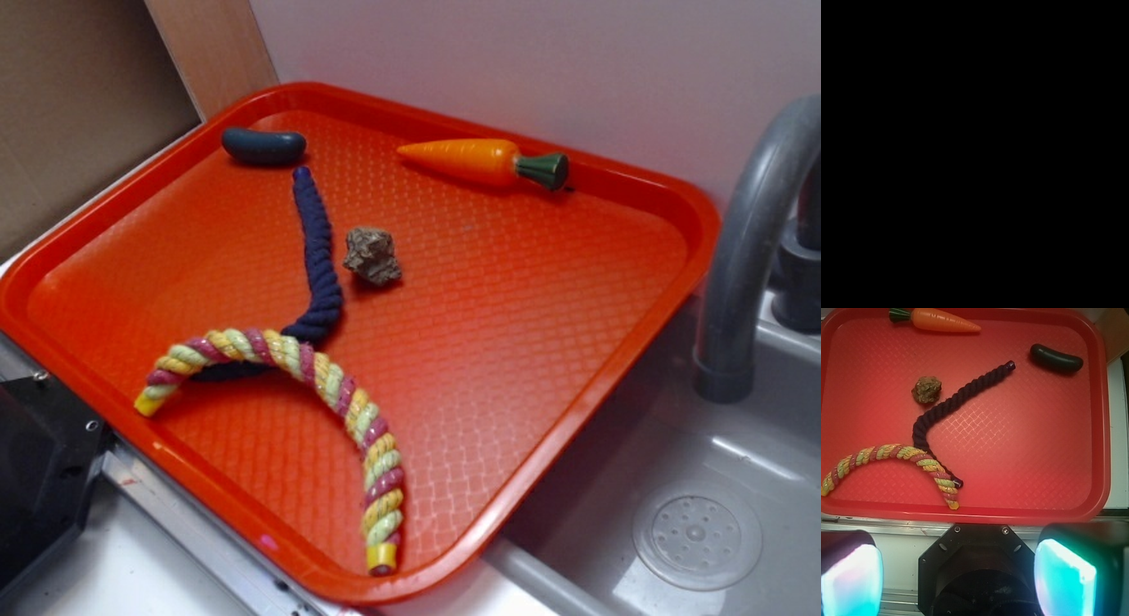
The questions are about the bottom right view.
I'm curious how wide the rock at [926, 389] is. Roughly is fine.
0.04 m
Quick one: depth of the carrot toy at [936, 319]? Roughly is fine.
0.28 m
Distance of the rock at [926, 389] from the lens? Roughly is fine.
0.26 m
